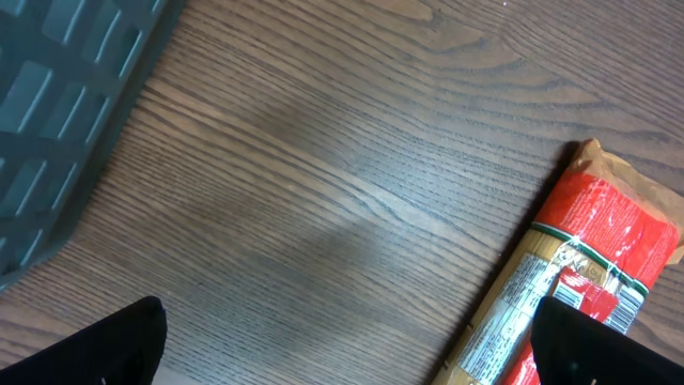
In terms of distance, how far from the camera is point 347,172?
224 mm

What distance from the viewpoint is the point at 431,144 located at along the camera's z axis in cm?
22.8

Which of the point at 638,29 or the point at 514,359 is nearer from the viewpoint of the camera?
the point at 514,359

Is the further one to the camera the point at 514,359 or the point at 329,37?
the point at 329,37

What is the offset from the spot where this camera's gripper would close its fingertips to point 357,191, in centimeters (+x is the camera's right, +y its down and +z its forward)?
(1.0, -3.5, 12.9)

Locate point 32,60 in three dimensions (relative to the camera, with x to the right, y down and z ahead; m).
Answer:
(-0.105, -0.045, 0.116)

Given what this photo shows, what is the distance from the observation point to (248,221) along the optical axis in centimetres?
21.9

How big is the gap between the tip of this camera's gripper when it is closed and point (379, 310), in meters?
0.14

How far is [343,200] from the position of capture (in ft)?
0.73

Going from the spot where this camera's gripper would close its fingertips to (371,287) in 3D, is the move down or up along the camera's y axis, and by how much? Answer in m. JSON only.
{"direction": "down", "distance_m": 0.027}

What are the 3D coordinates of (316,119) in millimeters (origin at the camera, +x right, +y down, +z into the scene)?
(-17, -47, 222)

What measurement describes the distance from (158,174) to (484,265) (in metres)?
0.22

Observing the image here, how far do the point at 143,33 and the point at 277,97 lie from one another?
0.257 ft

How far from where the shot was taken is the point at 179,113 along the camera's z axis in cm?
21.6

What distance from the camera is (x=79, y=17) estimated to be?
0.12 m

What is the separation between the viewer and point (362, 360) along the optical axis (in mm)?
225

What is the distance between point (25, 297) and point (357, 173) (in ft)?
0.71

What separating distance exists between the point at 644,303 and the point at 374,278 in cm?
19.1

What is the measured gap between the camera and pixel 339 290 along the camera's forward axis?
0.734 feet

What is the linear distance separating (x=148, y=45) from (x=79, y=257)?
0.14 meters

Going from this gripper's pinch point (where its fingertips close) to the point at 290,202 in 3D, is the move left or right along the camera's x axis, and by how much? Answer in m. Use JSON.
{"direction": "left", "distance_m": 0.033}

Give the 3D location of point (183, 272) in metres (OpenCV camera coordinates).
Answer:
(-0.100, 0.049, 0.217)

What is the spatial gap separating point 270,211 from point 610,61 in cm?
25.3

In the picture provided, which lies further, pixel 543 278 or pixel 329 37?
pixel 329 37

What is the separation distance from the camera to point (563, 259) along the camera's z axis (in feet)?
0.66
